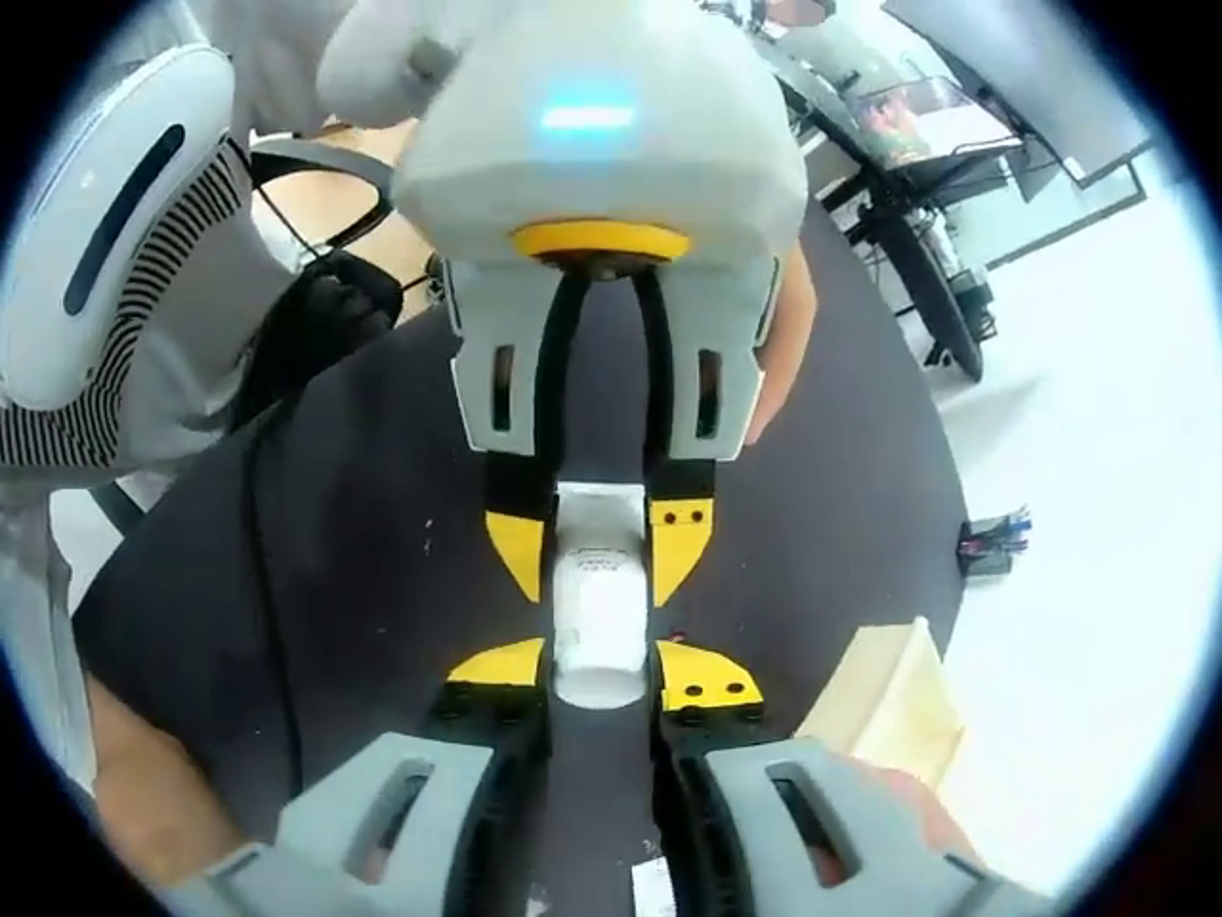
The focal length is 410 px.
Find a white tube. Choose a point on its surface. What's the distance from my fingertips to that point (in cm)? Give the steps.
Where the fingertips would meet: at (640, 622), depth ≈ 12.8 cm
White tube: at (600, 583), depth ≈ 12.0 cm
Ahead = object depth - fingertip depth = 12.0 - 12.8 = -0.8 cm
Right of the fingertips ≈ -1.3 cm
Down from the fingertips ≈ -1.7 cm
Total distance = √(ahead² + right² + down²) = √((-0.8)² + (-1.3)² + (-1.7)²) = 2.3 cm
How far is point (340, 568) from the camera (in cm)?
15.1
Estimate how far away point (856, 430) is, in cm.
33.8
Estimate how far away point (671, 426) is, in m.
0.116
